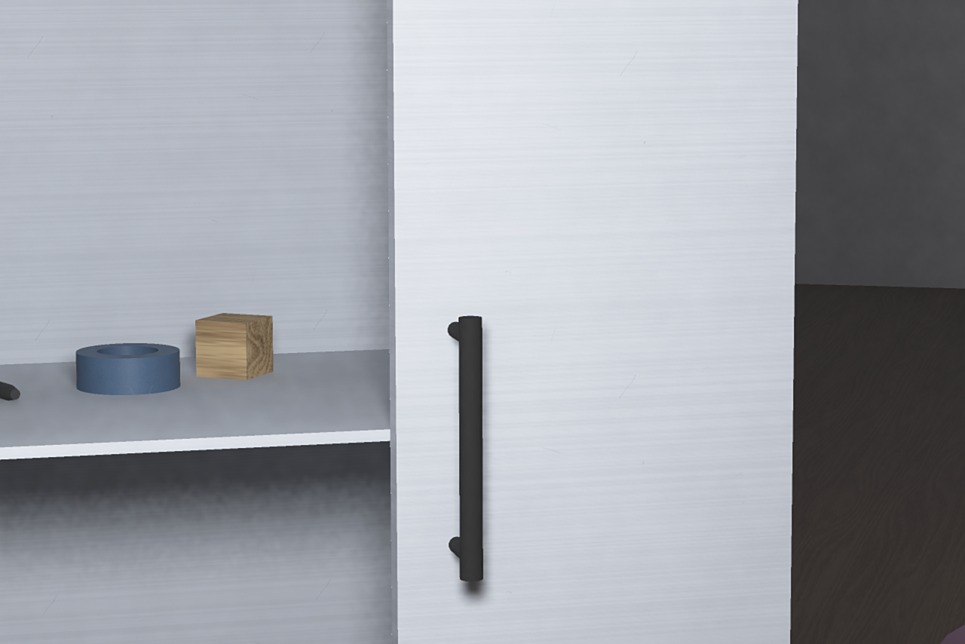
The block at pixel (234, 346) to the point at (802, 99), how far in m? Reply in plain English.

Measured point to point, the block at pixel (234, 346) and the point at (802, 99) are 2.82 metres apart.

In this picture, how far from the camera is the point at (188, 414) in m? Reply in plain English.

From where the picture was taken, the point at (188, 414) is about 1.41 metres away.

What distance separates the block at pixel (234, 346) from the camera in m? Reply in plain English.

The camera sees the block at pixel (234, 346) at a depth of 1.51 metres.

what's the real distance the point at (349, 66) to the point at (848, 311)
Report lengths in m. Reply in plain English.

The distance separating the point at (349, 66) and the point at (848, 311) is roughly 2.47 metres.

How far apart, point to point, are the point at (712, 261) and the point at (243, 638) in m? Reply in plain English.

The distance separating the point at (712, 261) and the point at (243, 638) is roughly 0.41 metres.

